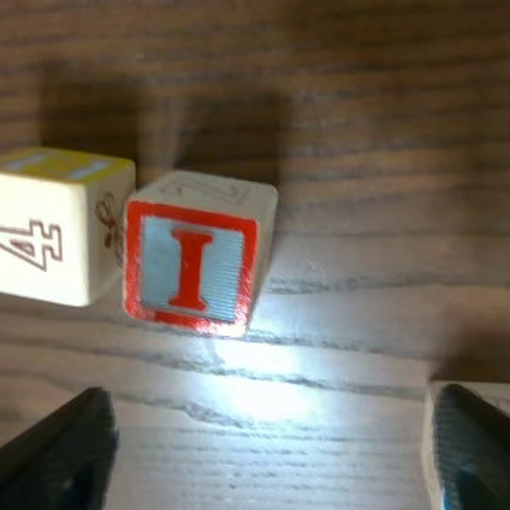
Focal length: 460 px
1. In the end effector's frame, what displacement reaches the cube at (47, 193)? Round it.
5 cm left, 4 cm up, 3 cm forward
